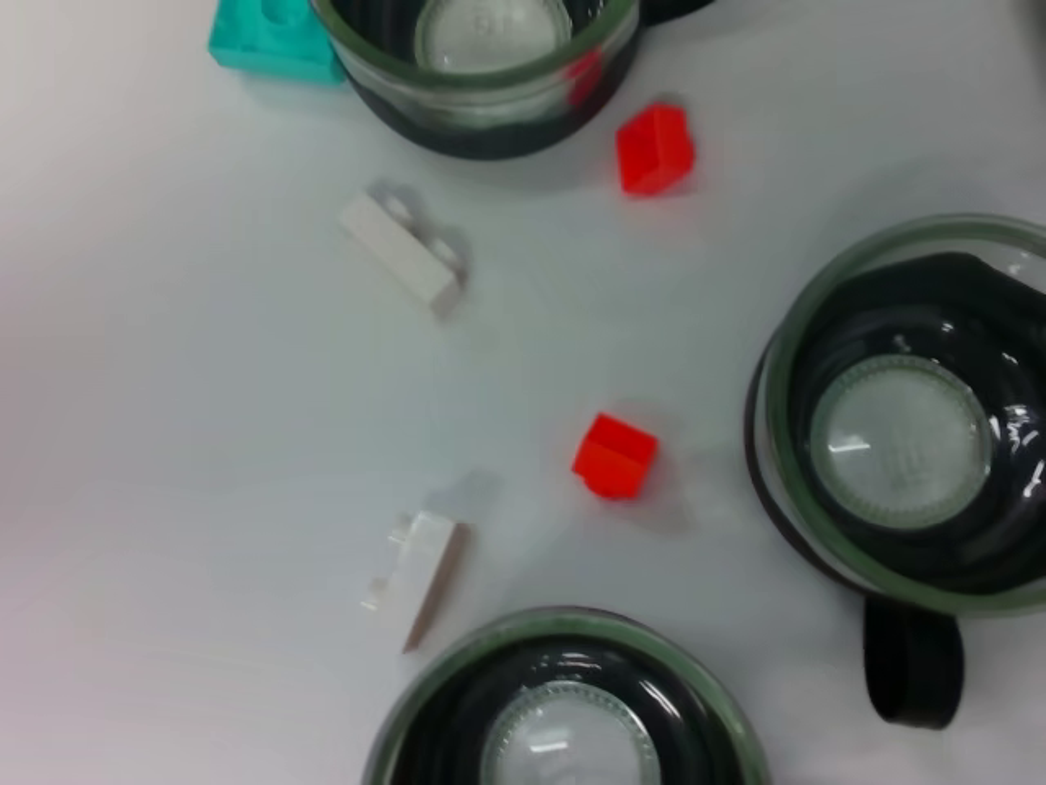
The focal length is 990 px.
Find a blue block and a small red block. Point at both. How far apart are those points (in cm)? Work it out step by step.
Blue block: pixel (259, 36), depth: about 25.0 cm
Small red block: pixel (615, 457), depth: about 22.8 cm
Gap across the image: about 13.6 cm
Depth gap = 25.0 - 22.8 = 2.2 cm
Straight-line distance = sqrt(gap across the image^2 + depth gap^2) = sqrt(13.6^2 + 2.2^2) = 13.8 cm
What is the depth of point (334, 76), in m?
0.252
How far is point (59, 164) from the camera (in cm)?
25.9
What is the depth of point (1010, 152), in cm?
24.5
